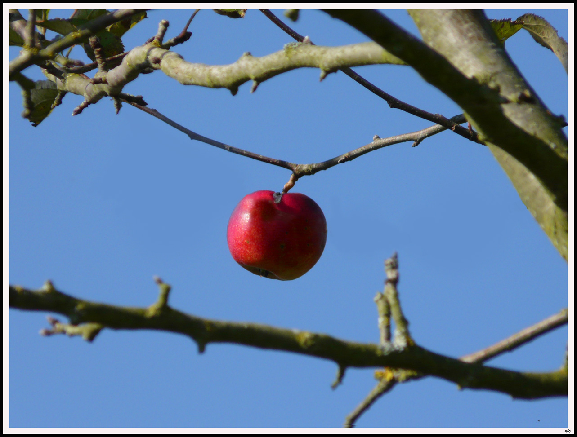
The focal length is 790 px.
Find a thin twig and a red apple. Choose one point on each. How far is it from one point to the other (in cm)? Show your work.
Thin twig: at (293, 166), depth: about 54.7 cm
Red apple: at (277, 235), depth: about 62.2 cm
Difference across the image: about 5.1 cm
Depth difference = 62.2 - 54.7 = 7.5 cm
Total distance = sqrt(difference across the image^2 + depth difference^2) = sqrt(5.1^2 + 7.5^2) = 9.1 cm
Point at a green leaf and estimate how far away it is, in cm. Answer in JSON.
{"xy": [546, 36], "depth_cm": 54.2}
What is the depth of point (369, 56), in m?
0.397
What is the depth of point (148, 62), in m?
0.513
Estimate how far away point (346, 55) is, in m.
0.407
